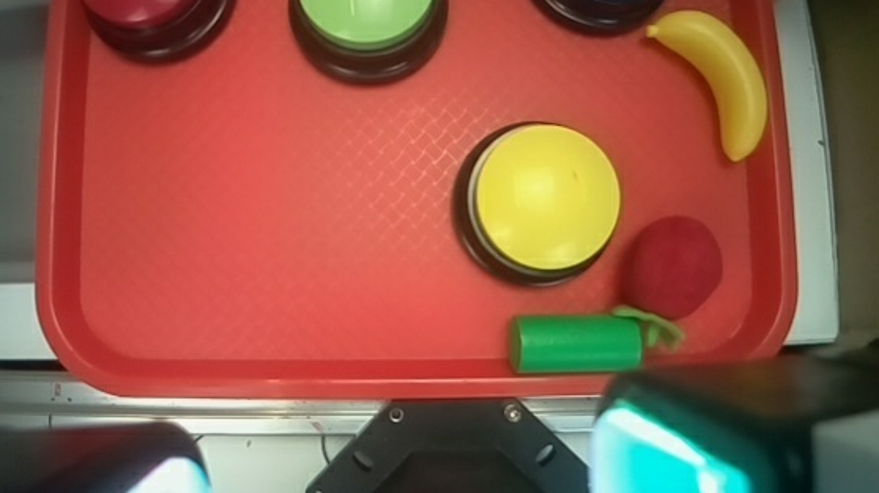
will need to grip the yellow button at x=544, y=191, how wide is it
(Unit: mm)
72 millimetres

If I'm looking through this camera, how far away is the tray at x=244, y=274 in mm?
278 millimetres

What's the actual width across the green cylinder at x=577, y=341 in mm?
27 millimetres

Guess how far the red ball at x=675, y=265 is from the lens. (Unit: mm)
254 millimetres

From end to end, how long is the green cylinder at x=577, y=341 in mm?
64 millimetres

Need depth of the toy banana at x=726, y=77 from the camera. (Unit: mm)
273 millimetres

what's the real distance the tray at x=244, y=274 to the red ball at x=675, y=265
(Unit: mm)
221 millimetres

